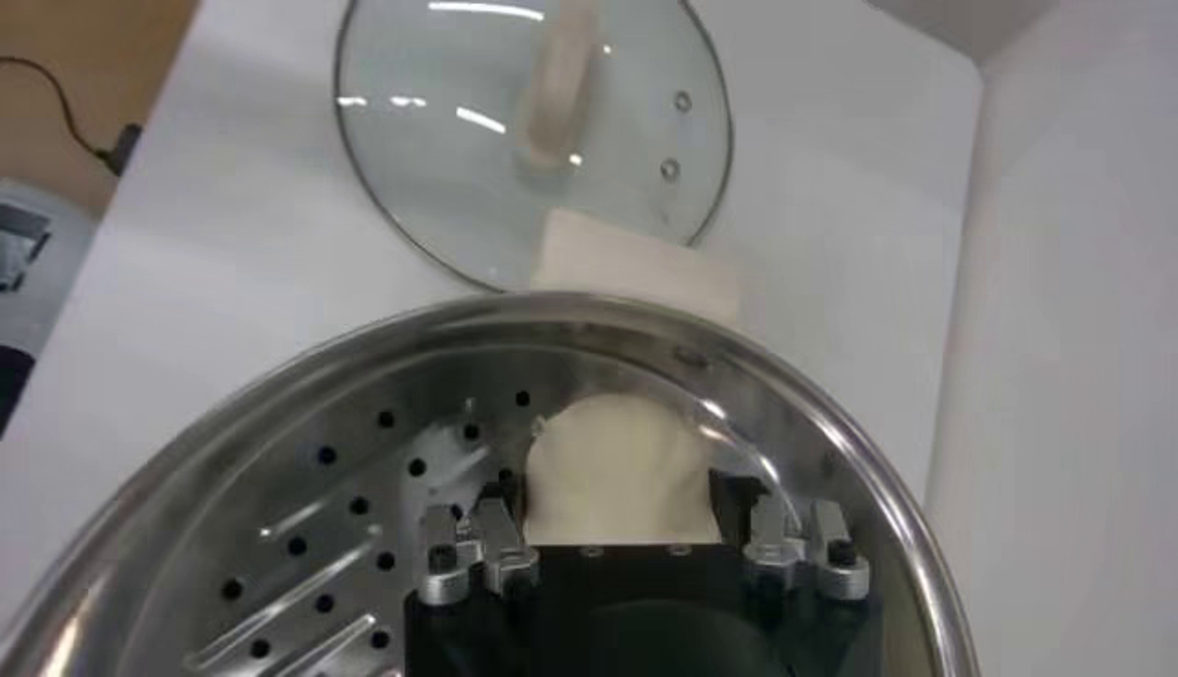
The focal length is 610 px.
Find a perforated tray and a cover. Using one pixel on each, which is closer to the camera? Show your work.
Perforated tray: at (315, 534), depth ≈ 22.5 cm
Cover: at (534, 122), depth ≈ 38.9 cm
Compare the depths: 22.5 < 38.9
Closer: perforated tray
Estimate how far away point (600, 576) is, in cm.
15.4
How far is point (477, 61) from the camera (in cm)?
42.6
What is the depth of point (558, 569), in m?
0.158
